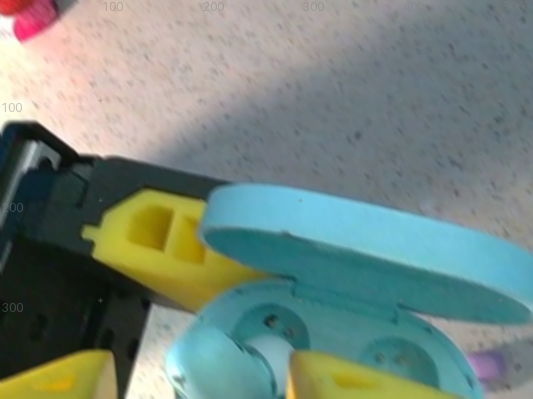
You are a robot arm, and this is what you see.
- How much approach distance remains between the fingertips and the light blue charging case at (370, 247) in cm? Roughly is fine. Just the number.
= 1
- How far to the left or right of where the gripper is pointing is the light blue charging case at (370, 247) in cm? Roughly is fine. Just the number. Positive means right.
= 3
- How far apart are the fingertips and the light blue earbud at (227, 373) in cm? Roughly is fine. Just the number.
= 2
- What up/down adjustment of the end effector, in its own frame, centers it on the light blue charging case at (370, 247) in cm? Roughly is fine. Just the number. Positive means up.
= 2
